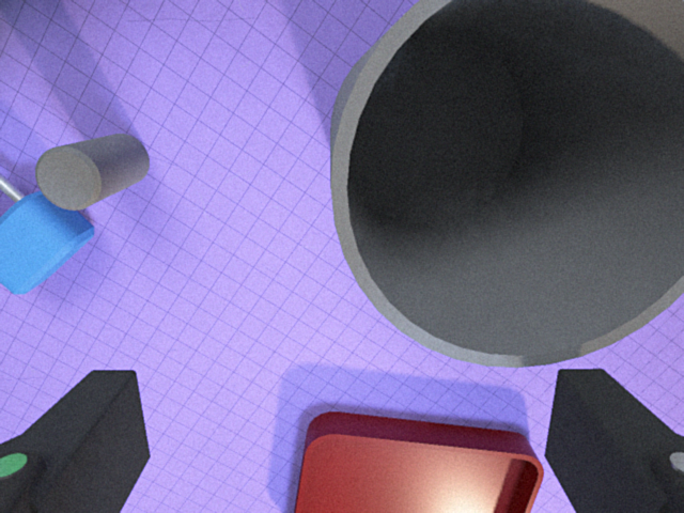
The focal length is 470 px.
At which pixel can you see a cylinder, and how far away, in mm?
(91, 170), 145 mm

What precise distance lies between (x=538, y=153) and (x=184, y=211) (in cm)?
14.0

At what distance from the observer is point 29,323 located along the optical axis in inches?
8.32

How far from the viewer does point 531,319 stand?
112mm

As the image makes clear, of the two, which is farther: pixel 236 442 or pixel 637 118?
pixel 236 442

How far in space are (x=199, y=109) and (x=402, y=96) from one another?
0.078 m

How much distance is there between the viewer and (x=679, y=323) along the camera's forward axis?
219 millimetres

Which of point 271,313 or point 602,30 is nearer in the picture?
point 602,30

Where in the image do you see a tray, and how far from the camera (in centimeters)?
(414, 470), 24.1 centimeters

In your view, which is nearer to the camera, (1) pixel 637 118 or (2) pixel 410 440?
(1) pixel 637 118

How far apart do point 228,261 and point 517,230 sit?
11.8 cm

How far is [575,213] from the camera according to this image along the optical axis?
0.136 m

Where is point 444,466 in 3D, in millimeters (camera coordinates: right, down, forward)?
(52, 107, 241)

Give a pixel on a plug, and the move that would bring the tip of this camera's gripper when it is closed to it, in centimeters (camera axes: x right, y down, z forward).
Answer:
[36, 238], offset (-11.3, -4.0, 7.3)

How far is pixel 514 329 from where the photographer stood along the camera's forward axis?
10.9 cm

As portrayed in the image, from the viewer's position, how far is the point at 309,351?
8.64 inches

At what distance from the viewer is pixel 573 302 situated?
112mm

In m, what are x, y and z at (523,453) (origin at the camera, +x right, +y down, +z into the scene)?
(0.086, 0.093, 0.223)

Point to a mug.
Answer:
[515,174]

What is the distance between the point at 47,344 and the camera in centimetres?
21.5

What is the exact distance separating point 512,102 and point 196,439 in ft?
0.693
